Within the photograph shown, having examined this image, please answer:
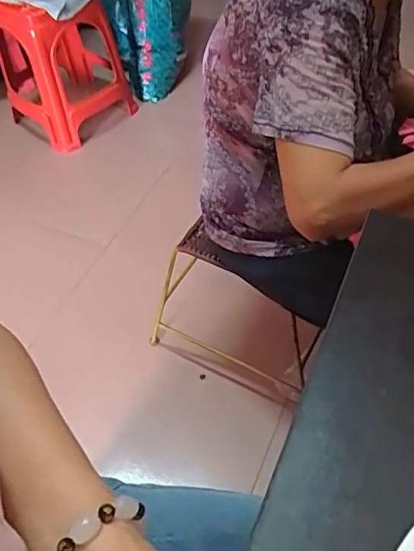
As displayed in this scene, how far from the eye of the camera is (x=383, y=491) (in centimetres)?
32.7

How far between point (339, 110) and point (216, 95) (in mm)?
207

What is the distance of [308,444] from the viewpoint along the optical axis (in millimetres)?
341

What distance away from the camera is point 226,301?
1367 mm

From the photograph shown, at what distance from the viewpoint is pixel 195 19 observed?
2.167m

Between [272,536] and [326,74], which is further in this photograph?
[326,74]

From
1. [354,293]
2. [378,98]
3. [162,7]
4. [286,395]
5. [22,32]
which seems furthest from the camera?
[162,7]

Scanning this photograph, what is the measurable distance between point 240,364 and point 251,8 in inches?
27.84

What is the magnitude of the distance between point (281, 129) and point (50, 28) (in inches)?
45.48

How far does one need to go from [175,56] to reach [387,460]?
63.42 inches

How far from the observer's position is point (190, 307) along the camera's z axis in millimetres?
1410

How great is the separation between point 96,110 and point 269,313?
90.7cm

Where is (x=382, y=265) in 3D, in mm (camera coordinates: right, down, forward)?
(143, -8, 428)

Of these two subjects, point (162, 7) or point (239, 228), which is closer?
point (239, 228)

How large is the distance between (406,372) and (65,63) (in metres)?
1.774

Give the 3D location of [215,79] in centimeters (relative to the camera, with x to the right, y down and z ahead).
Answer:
(1.2, -26.7, 69.9)

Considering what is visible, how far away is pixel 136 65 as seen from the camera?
167.5 cm

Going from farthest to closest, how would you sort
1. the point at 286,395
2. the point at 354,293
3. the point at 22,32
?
the point at 22,32 → the point at 286,395 → the point at 354,293

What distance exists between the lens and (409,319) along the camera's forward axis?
400 millimetres

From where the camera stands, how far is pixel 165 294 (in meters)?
1.094

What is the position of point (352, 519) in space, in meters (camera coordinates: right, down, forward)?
(0.085, 0.142, 0.318)

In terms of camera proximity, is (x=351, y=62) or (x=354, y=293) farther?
(x=351, y=62)

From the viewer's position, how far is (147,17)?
161.9 centimetres
